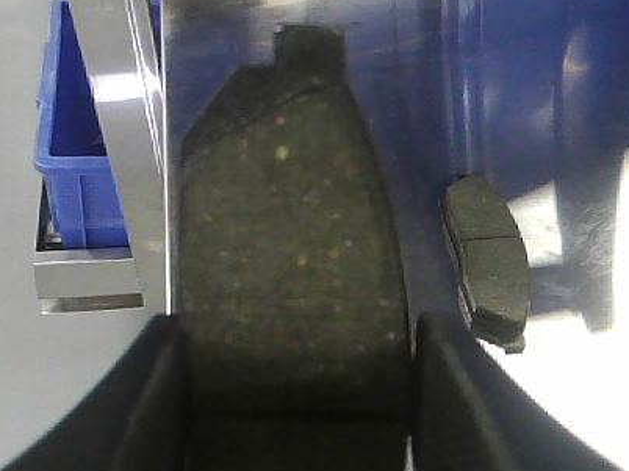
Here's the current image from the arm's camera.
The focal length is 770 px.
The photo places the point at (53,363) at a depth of 1.354m.
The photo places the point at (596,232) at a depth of 0.425m.
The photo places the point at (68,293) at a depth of 1.076m.
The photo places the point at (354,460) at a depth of 0.116m.
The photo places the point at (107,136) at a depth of 0.741m.
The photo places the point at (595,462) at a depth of 0.082m.
